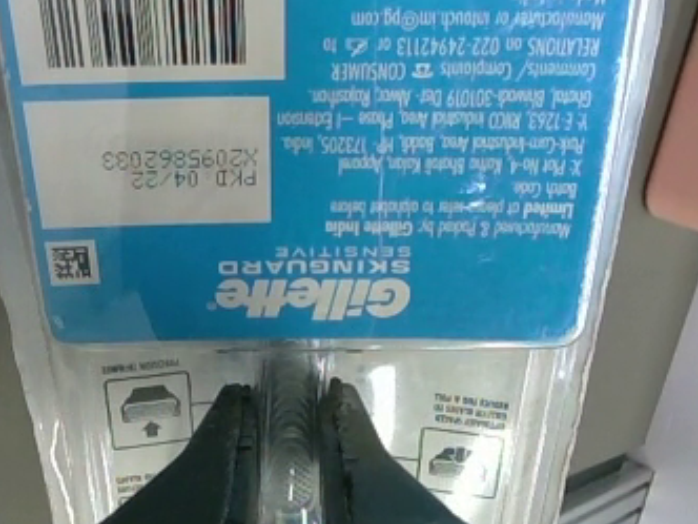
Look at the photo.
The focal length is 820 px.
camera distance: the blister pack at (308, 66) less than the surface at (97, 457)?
Yes

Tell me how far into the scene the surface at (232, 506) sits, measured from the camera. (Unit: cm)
Roughly 9cm.

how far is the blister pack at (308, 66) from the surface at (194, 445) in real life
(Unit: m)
Just about 0.05m.

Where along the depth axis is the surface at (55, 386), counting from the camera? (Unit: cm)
About 14cm from the camera.

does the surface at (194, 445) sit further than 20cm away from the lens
No

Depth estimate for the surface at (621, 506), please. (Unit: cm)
Roughly 83cm from the viewpoint.

